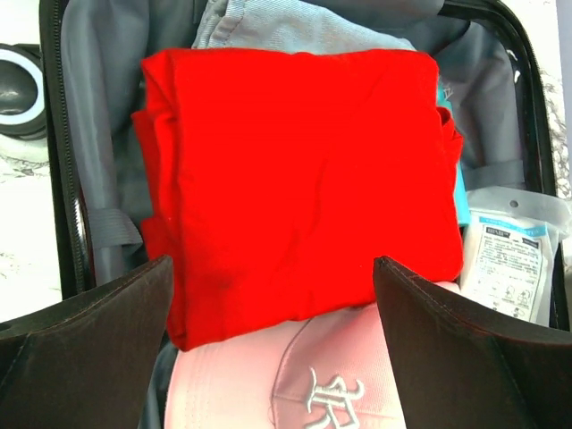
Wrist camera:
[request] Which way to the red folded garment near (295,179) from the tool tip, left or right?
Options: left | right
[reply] right
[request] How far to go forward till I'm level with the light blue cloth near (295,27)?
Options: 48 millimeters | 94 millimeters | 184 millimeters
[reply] 184 millimeters
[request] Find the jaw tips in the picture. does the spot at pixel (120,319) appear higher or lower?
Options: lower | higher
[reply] lower
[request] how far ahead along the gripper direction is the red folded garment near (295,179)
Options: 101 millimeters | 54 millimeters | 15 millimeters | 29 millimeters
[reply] 101 millimeters
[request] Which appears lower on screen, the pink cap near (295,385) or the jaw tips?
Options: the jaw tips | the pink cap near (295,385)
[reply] the pink cap near (295,385)
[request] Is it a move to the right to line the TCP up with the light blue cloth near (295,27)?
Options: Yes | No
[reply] Yes
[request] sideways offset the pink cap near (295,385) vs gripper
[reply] right: 11 millimeters
